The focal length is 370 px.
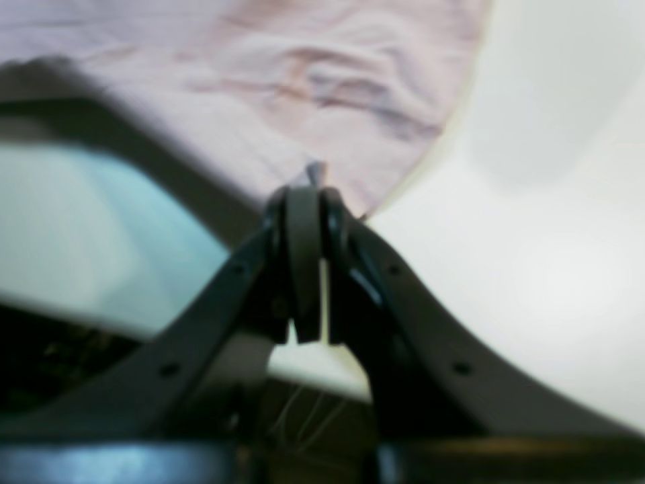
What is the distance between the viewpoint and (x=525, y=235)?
8.00 inches

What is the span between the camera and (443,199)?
0.688ft

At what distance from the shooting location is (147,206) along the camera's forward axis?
207 millimetres

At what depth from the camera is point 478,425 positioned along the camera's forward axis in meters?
0.047

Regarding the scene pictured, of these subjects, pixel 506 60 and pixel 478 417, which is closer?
pixel 478 417

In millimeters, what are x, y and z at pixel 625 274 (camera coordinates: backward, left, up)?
(-196, -161, -17)

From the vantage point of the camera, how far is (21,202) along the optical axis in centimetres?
21.0

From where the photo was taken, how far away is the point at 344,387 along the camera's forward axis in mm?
178

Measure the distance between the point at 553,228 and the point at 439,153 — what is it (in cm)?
7.5

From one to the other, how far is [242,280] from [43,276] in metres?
0.179

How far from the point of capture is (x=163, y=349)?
0.062 metres

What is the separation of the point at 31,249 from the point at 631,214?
33.5cm

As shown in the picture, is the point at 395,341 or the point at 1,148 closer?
the point at 395,341

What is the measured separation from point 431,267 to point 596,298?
0.086 m

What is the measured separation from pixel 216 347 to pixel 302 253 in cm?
3.7

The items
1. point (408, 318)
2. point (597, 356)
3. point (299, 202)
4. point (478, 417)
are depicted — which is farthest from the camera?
point (597, 356)

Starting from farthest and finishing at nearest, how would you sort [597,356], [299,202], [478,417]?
[597,356], [299,202], [478,417]

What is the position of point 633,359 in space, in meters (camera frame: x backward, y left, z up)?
(-0.183, -0.155, -0.059)

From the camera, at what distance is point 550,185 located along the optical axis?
21.1cm

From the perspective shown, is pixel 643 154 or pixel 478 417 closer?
pixel 478 417

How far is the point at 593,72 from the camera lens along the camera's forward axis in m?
0.234

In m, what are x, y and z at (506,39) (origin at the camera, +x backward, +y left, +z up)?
(-0.242, -0.121, 0.133)

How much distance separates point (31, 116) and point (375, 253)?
24.7cm
